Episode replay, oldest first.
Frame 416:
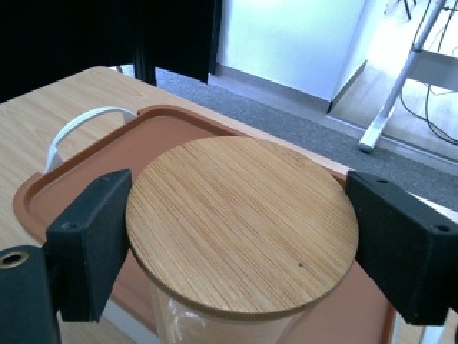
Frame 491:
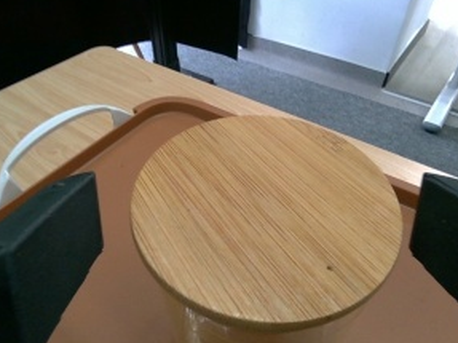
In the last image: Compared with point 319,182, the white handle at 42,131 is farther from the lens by 103 mm.
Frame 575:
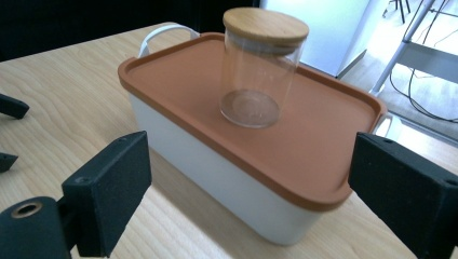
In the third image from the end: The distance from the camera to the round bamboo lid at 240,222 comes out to 75 mm.
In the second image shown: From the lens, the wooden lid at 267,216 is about 83 mm away.
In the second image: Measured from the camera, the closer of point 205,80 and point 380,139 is point 380,139.
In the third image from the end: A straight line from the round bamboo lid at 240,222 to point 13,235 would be 312 mm long.
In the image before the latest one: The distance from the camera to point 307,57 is 1785 mm.
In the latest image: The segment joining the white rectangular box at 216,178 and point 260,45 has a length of 126 mm.
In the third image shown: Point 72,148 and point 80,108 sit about 81 mm from each other.
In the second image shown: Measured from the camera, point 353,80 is 1711 mm away.
